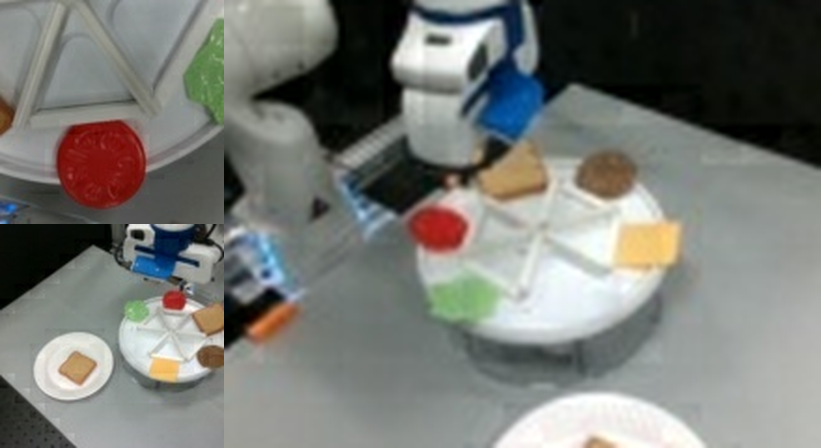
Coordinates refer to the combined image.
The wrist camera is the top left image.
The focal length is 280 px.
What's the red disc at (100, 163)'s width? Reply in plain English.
In reality, the red disc at (100, 163) is 6.2 centimeters wide.
